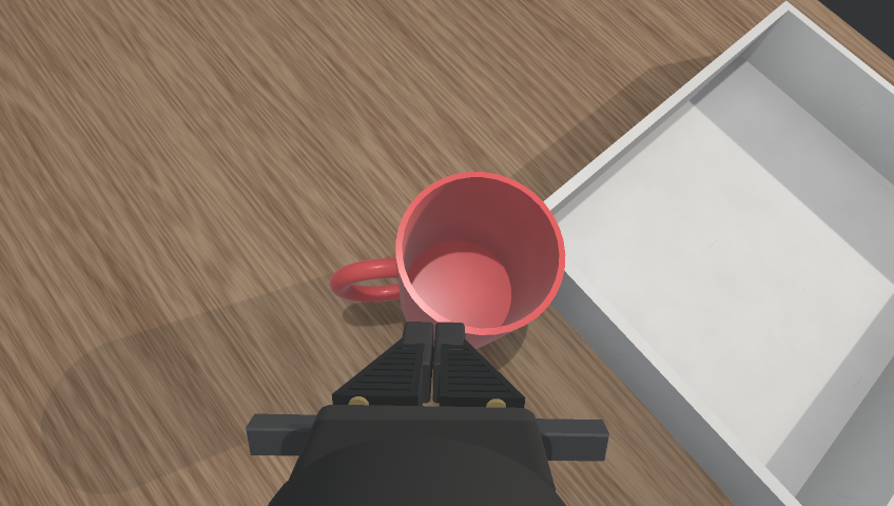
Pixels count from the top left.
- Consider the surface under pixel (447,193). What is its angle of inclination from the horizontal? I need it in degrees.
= 90
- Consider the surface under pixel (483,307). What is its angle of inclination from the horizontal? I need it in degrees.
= 0
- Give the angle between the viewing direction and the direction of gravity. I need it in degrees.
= 18
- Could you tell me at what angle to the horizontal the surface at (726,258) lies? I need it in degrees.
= 0
